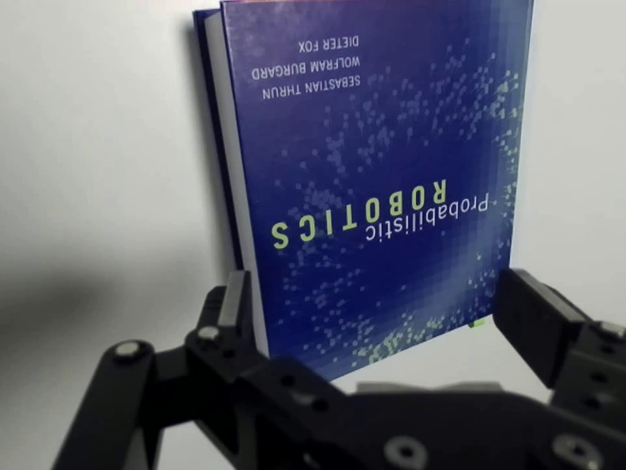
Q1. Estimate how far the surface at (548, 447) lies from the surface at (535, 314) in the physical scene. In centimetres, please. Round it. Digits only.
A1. 8

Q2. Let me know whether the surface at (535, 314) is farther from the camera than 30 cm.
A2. no

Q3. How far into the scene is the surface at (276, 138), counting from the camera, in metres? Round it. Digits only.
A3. 0.23

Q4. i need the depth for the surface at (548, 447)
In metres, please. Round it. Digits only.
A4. 0.07

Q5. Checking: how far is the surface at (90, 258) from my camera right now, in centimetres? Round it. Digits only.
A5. 24

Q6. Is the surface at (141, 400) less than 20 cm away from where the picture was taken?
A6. yes

